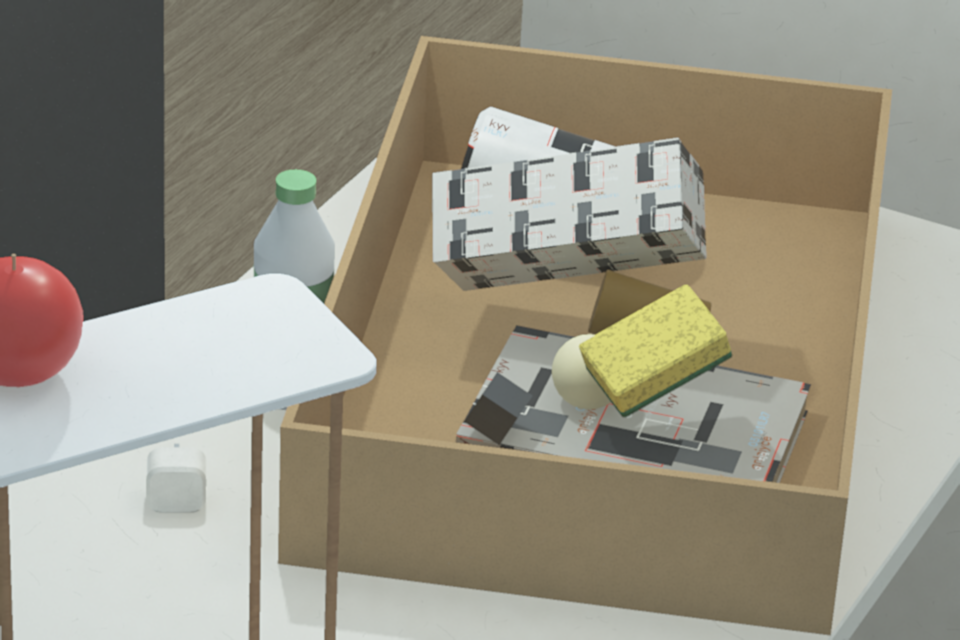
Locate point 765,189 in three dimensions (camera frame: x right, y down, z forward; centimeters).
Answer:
(24.4, -11.1, 294.5)

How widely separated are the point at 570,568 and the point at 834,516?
195 mm

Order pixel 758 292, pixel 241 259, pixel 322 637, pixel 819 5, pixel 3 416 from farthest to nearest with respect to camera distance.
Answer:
1. pixel 241 259
2. pixel 819 5
3. pixel 758 292
4. pixel 322 637
5. pixel 3 416

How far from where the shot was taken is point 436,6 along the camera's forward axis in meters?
5.132

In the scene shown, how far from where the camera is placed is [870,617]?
132.45 inches

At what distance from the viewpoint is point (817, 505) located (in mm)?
2390

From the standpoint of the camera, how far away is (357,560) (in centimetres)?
247.6

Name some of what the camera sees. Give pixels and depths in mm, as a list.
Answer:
- plug (176, 480): 2516 mm
- sponge (655, 351): 2544 mm

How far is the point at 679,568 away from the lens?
95.92 inches

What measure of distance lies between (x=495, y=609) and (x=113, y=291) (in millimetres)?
961

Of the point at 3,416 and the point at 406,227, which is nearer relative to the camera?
the point at 3,416

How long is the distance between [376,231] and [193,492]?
1.049 feet

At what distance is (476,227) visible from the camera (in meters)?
2.655

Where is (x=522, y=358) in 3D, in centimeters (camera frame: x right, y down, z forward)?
(3.3, 3.0, 267.9)

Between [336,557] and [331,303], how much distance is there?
38.4 cm

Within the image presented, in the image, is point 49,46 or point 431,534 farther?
point 49,46

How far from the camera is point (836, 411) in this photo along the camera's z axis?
268.3cm

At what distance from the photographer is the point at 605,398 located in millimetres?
2599
